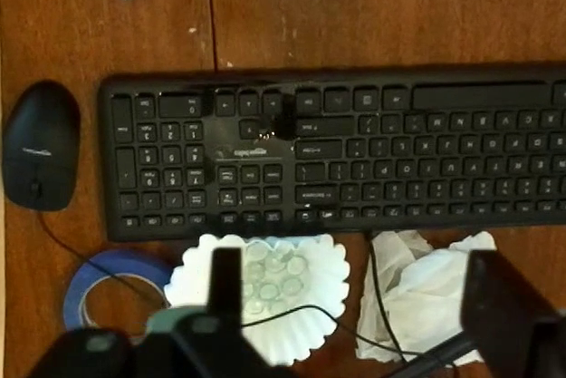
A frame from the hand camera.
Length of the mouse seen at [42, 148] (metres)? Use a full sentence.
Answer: Judging from the image, the mouse seen at [42, 148] is about 0.106 m long.
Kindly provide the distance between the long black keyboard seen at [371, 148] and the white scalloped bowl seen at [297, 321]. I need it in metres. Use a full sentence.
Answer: Measured point to point, the long black keyboard seen at [371, 148] and the white scalloped bowl seen at [297, 321] are 0.160 m apart.
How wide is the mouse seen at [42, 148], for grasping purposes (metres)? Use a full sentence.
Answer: The estimated width of the mouse seen at [42, 148] is 0.061 m.
